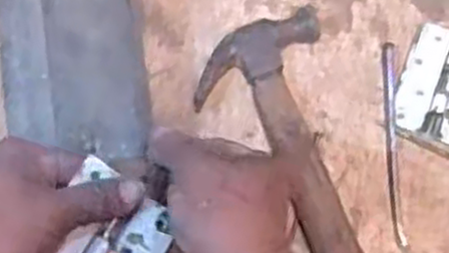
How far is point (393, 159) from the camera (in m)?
0.638
